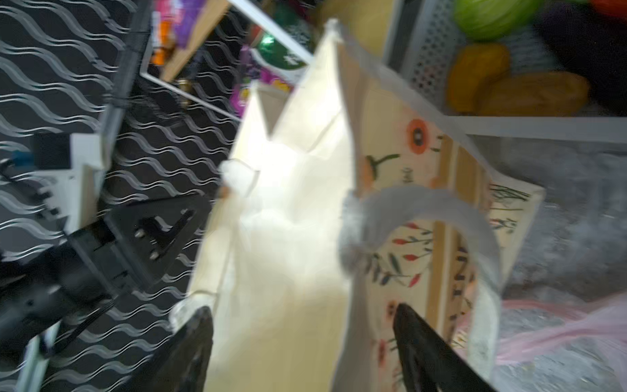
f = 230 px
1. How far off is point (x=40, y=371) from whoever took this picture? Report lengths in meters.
about 0.421 meters
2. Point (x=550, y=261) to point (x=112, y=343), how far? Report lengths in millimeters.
about 804 millimeters
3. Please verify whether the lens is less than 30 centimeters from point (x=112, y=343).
no
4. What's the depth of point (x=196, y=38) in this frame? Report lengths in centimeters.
about 21.7 centimeters
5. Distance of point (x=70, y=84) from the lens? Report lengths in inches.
about 16.2 inches
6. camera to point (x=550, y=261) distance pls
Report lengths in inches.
about 9.9 inches
